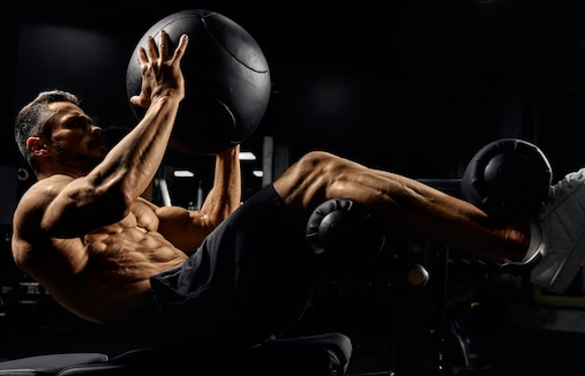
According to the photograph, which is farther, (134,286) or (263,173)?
(263,173)

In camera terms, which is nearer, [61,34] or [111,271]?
[111,271]

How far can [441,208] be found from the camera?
4.42 feet

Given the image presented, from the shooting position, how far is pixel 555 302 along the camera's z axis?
6991 mm

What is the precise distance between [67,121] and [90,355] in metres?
0.69

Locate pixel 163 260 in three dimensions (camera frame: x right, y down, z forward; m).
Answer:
(-0.36, 0.20, 1.73)

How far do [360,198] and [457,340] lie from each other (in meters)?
3.01

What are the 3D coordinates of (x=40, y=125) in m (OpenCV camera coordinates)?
(-0.74, -0.19, 1.81)

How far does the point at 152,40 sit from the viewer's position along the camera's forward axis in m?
1.64

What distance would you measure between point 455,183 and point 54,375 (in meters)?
0.99

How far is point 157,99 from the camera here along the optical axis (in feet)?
4.92

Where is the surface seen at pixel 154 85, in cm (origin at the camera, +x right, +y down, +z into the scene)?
(-35, -26, 155)

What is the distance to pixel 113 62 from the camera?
587 centimetres

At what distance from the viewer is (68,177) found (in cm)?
160

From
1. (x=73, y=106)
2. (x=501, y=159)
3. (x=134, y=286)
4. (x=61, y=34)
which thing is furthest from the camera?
(x=61, y=34)

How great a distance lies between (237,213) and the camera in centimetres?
141

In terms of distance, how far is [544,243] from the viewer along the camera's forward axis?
135 centimetres

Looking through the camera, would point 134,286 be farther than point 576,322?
No

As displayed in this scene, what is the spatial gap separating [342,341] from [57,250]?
2.40 feet

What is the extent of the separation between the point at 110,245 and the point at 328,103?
5239 millimetres

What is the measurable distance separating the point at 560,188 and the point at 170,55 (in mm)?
1020

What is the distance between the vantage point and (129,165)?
54.0 inches

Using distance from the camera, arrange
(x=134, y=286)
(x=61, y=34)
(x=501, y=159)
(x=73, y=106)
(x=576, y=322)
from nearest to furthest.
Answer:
(x=501, y=159)
(x=134, y=286)
(x=73, y=106)
(x=61, y=34)
(x=576, y=322)
